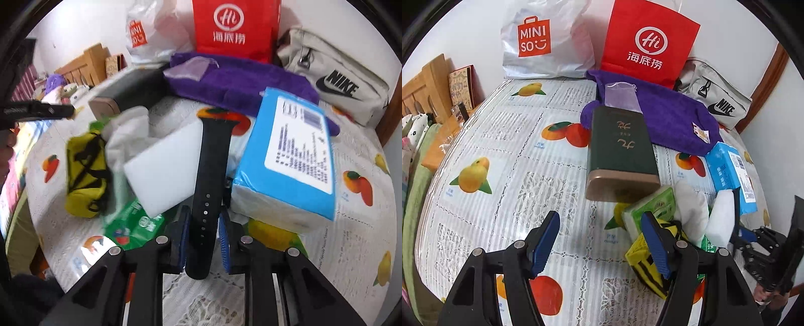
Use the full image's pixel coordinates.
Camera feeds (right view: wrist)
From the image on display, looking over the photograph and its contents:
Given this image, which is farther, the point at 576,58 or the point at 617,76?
the point at 617,76

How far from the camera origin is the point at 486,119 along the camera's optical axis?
0.237 metres

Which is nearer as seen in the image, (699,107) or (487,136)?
(487,136)

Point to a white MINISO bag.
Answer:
(543,40)

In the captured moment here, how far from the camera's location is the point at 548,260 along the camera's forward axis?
0.492 feet

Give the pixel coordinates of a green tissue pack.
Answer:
[653,205]

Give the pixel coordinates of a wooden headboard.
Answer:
(424, 85)

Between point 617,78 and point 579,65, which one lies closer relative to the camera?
point 579,65

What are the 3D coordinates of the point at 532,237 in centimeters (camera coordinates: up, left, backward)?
(-3.7, 4.0, -7.9)

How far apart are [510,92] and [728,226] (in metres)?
0.508

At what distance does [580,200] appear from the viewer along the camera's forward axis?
0.642 feet

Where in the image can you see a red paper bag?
(648, 43)

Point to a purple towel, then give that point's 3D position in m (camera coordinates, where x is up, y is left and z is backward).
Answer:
(668,118), at (0.136, -0.166, -0.332)

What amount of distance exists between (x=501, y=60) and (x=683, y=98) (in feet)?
2.157

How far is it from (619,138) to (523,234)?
0.164m

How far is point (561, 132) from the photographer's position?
248 mm

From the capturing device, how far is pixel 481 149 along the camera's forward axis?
202mm

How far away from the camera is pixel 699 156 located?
0.951 feet

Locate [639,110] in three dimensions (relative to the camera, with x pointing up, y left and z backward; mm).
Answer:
(136, -82, -304)

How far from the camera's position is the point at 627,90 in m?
0.321

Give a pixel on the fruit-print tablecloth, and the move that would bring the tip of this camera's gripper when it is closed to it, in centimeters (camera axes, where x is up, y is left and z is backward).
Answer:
(508, 175), offset (3.2, 13.1, -6.0)

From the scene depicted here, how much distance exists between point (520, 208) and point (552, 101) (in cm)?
22.7

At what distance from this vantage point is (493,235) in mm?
147
